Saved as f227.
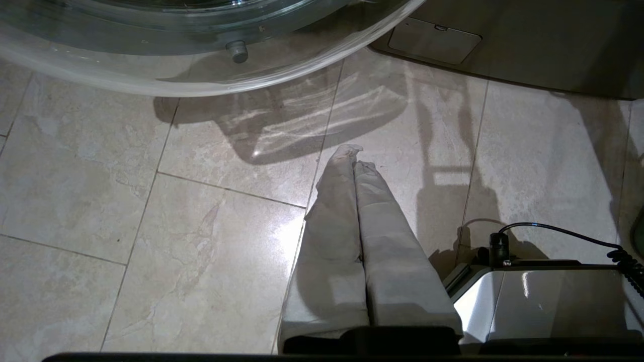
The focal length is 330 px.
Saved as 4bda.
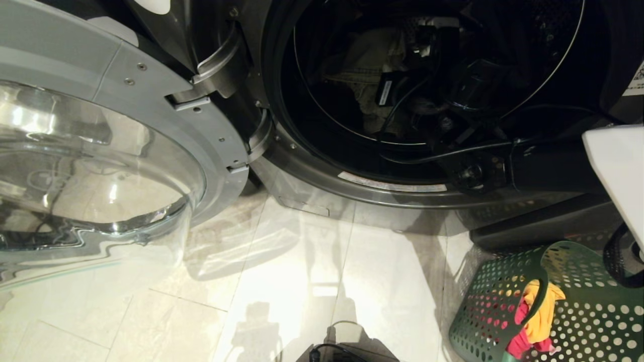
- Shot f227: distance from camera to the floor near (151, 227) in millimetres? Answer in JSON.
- {"value_mm": 712}
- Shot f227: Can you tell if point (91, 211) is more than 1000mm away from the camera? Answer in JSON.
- {"value": false}
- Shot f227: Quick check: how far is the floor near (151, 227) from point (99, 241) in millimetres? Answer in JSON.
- {"value_mm": 116}
